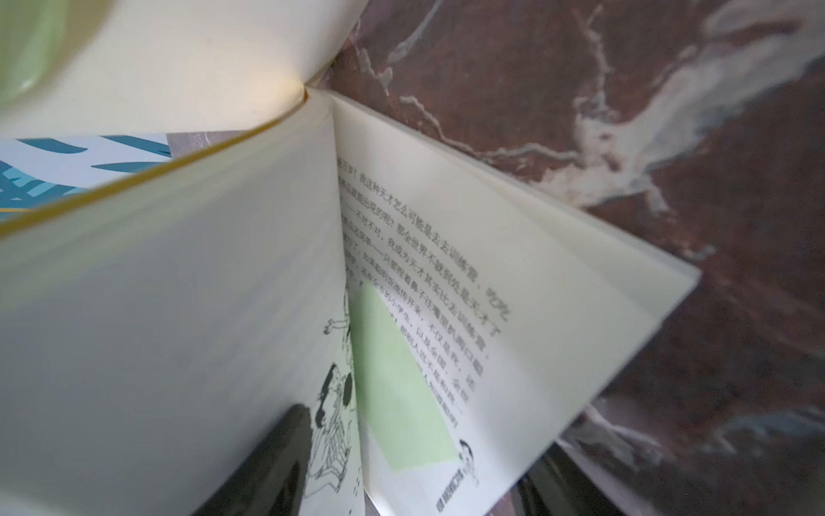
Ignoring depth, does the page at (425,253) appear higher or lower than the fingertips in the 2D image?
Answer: higher
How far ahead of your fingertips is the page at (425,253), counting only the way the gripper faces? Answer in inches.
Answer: 1.2
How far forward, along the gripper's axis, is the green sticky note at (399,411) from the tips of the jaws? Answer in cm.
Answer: 2.9
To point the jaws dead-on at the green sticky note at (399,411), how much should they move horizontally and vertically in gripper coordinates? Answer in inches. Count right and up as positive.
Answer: -0.1, -1.4
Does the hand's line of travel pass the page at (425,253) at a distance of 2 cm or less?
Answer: no
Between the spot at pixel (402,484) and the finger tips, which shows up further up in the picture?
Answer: the finger tips
